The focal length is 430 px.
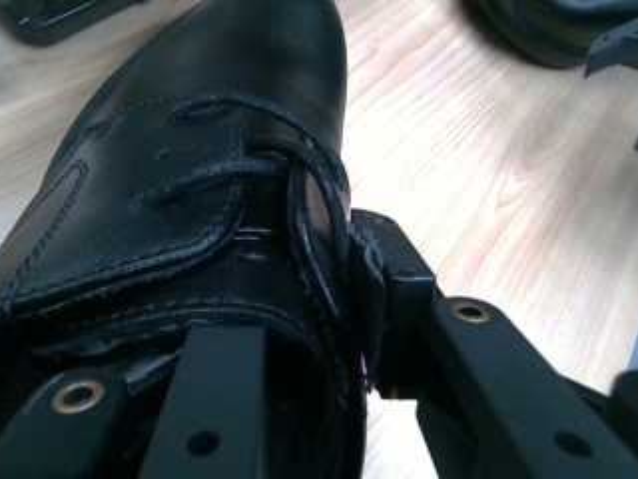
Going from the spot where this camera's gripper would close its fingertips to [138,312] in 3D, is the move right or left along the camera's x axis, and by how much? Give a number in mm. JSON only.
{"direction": "left", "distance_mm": 29}

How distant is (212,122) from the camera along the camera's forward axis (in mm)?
99

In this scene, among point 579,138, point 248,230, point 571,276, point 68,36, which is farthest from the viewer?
point 579,138

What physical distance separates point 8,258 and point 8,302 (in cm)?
1.4

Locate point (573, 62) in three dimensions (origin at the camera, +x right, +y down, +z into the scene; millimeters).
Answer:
(204, -143, 367)

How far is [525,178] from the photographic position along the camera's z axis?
0.310m

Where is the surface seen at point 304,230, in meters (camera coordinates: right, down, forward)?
(-0.003, -0.002, 0.084)

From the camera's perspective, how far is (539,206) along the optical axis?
30.6cm

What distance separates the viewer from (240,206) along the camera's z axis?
8.5cm

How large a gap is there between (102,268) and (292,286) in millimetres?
33

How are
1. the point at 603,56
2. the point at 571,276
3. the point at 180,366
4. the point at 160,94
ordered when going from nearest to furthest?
the point at 180,366 < the point at 160,94 < the point at 603,56 < the point at 571,276

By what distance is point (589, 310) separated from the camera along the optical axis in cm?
29.3

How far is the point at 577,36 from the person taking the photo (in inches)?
13.59

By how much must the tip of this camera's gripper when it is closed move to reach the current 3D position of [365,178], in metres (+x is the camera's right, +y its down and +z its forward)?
(0.027, -0.042, 0.134)

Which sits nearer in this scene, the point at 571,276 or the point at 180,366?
the point at 180,366

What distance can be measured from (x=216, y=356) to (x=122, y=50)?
0.200 meters

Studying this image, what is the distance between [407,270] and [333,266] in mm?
14

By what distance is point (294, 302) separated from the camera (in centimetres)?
7.8

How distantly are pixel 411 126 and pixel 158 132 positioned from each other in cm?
21.0

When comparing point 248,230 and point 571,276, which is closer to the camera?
point 248,230

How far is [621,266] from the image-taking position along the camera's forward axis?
323 millimetres

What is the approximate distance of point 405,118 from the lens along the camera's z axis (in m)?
0.279

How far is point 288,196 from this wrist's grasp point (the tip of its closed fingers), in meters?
0.030

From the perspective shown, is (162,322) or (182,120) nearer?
(162,322)

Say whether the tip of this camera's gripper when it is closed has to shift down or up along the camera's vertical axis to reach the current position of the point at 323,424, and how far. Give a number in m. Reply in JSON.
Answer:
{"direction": "down", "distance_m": 0.026}

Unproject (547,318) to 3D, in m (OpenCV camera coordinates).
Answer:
(0.137, 0.048, 0.274)

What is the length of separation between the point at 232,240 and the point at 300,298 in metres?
0.017
